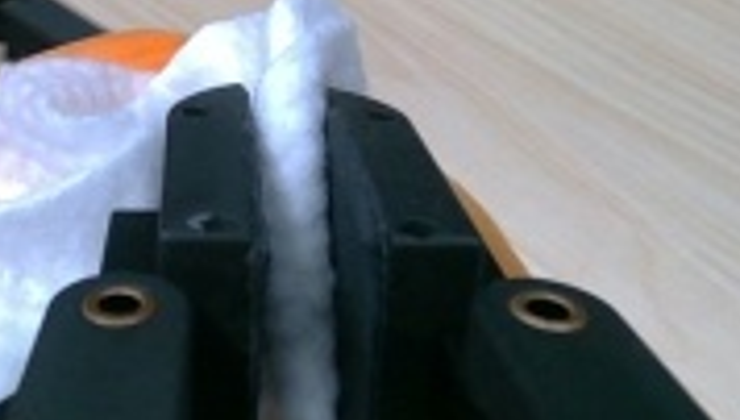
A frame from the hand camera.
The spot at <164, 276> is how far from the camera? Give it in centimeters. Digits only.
7.3
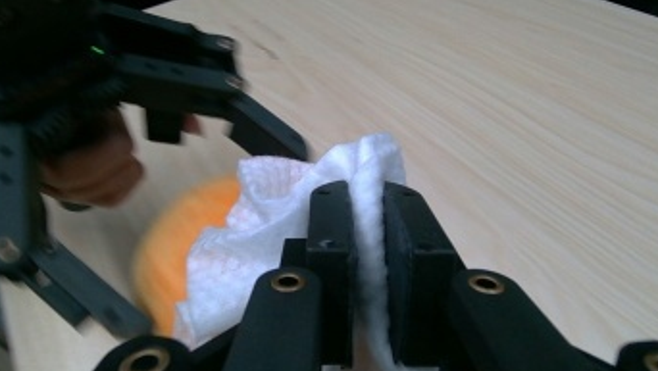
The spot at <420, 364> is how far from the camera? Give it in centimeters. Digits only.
7.7
